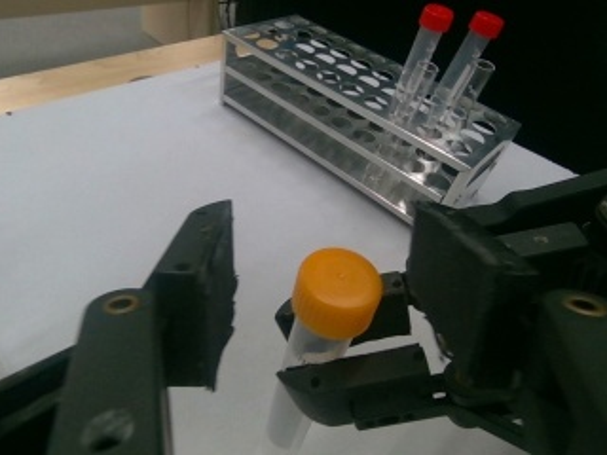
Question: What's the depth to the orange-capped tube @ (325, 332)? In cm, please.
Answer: roughly 10.6 cm

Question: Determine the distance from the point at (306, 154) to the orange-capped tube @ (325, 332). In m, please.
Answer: roughly 0.285 m

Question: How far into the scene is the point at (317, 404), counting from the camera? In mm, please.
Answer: roughly 110 mm

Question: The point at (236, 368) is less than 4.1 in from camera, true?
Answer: no

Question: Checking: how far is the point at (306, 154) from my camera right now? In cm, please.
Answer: roughly 37.6 cm

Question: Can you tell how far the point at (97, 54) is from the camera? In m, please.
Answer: roughly 1.837 m

